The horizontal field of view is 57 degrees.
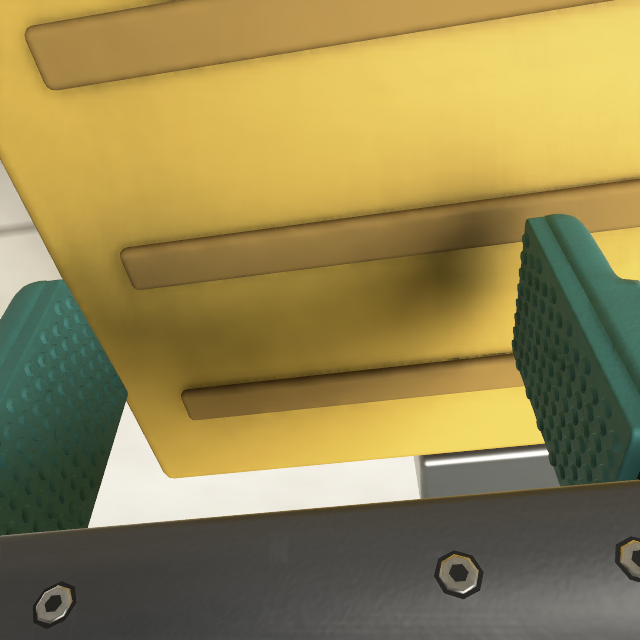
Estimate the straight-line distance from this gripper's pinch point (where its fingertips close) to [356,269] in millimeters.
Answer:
24

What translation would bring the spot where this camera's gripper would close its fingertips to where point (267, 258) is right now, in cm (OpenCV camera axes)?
(-0.9, -1.4, 1.0)

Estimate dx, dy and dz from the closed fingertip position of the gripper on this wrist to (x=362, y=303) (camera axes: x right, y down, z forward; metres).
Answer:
(0.015, -0.003, 0.023)

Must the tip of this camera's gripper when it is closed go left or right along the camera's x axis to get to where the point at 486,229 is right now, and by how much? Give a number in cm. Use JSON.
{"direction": "right", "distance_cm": 4.3}

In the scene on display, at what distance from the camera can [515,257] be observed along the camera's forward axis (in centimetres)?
14.6

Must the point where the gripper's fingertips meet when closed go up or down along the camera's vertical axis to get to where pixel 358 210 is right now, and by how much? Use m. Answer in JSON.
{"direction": "up", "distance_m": 0.025}

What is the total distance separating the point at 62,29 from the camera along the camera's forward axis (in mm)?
109

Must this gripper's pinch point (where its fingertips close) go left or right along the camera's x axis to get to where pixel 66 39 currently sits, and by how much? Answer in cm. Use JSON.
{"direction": "left", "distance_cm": 4.4}

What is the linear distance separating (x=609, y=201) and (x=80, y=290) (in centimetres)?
13.1

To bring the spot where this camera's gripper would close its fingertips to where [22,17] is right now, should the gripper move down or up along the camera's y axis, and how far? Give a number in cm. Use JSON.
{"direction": "up", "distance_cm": 5.7}

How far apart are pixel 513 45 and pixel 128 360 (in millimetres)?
126

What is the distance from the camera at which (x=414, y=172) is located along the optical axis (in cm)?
13.1

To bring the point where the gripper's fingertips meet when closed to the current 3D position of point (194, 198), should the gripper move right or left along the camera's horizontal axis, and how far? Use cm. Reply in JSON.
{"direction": "left", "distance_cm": 2.5}

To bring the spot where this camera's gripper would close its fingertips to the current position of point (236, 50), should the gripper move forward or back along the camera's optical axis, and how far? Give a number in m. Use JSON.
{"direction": "back", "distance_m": 0.020}

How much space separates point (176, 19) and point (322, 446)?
0.431 feet

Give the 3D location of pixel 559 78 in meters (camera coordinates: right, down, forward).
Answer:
(0.049, -0.049, 0.119)

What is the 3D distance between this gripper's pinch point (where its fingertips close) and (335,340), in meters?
0.033

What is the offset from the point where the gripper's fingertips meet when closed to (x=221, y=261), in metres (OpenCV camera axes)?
(-0.020, -0.013, 0.010)

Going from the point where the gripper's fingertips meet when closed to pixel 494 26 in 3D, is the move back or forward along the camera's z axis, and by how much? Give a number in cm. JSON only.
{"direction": "back", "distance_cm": 1.9}

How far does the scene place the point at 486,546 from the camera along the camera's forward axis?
61 mm
